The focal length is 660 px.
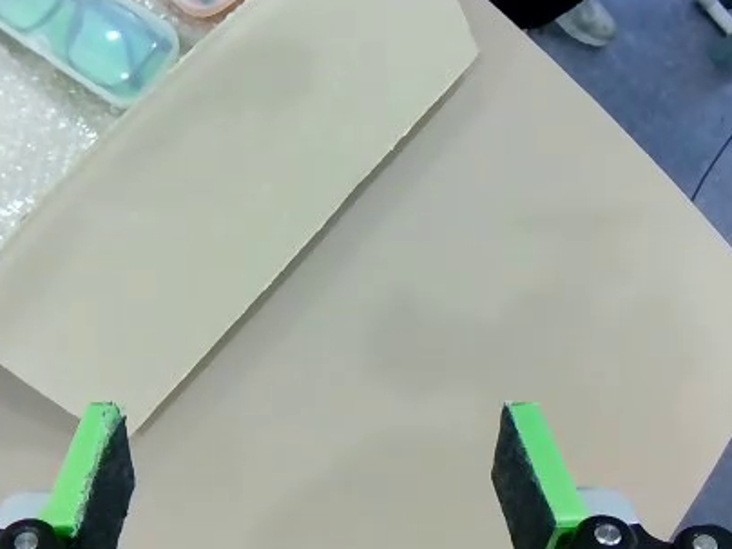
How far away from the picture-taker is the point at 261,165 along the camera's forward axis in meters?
0.344

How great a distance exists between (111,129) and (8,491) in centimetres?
23.3

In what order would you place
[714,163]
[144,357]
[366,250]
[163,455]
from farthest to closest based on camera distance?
[714,163] > [366,250] > [163,455] > [144,357]

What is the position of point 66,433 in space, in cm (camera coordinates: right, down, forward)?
(-18.0, 9.7, 35.9)

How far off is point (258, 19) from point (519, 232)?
22.4cm

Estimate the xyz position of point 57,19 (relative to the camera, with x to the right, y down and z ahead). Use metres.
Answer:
(-0.193, -0.159, 0.356)

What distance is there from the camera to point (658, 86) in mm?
1539

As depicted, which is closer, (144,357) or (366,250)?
(144,357)

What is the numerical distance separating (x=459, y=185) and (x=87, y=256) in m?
0.241

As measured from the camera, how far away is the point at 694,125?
5.101ft

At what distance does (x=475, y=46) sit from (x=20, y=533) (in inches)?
15.61

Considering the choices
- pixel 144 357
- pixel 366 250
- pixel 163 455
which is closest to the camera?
pixel 144 357

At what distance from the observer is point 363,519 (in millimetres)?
392

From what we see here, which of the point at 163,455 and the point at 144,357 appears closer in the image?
the point at 144,357

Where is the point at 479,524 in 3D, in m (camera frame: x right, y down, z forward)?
(0.075, 0.165, 0.407)

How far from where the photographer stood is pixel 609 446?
0.433m

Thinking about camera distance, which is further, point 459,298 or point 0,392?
point 459,298

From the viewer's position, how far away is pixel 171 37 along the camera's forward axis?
37.5cm

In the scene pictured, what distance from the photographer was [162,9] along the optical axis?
1.284ft

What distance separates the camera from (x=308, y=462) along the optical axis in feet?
1.276

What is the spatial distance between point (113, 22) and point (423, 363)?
11.38 inches

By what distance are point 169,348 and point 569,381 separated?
26.4 cm

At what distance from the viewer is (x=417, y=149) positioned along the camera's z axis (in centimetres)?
42.5
